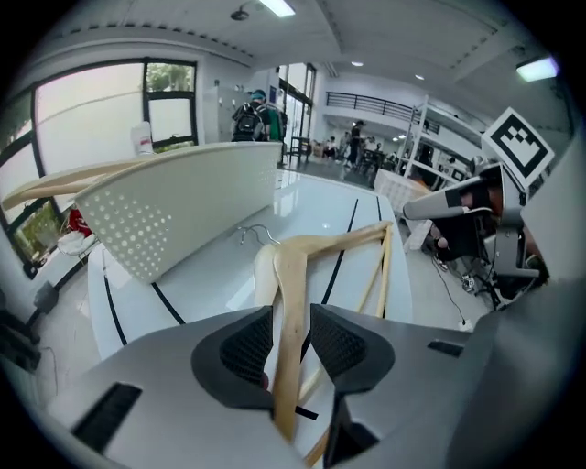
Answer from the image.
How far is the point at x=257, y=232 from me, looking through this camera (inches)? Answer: 9.8 inches
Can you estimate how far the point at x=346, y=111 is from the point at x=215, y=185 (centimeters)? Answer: 672.4 centimeters
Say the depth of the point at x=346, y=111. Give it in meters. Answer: 4.177 meters
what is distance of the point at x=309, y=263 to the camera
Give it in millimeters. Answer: 200 millimeters
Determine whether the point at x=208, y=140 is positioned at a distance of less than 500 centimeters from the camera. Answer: yes
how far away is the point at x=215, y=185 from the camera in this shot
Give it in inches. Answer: 7.0 inches
